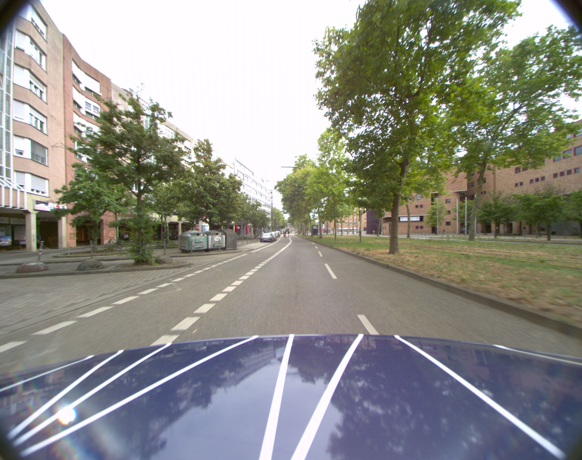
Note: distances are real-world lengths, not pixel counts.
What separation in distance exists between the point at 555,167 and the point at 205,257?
65274mm

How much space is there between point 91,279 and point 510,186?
7612 centimetres

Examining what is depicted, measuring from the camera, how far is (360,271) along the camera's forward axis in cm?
862

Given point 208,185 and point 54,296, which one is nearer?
point 54,296

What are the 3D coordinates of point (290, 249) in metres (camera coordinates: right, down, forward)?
(-0.18, 1.60, 18.48)

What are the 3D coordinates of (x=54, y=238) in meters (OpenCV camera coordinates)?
(-25.53, 0.63, 22.00)

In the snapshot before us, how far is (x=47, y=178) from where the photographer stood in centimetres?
1754

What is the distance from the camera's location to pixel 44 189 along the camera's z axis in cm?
1744

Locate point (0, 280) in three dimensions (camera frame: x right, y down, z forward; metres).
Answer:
(-10.29, 1.70, 7.21)

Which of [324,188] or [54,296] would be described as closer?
[54,296]

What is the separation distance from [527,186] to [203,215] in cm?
6781

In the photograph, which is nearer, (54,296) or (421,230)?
(54,296)

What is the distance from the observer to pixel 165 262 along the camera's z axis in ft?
31.9

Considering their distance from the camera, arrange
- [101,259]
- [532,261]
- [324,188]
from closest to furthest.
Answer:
1. [532,261]
2. [101,259]
3. [324,188]

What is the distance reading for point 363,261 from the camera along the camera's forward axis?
34.2 ft

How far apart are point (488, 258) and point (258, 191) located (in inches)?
2897

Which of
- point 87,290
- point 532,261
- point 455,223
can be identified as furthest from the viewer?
point 455,223

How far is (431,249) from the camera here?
16.4m

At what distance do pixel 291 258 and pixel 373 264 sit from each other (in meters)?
5.73

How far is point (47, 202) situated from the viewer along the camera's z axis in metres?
17.6

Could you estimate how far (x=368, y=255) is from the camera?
38.8ft

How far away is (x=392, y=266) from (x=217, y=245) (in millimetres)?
12596

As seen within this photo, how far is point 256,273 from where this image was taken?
27.9 feet
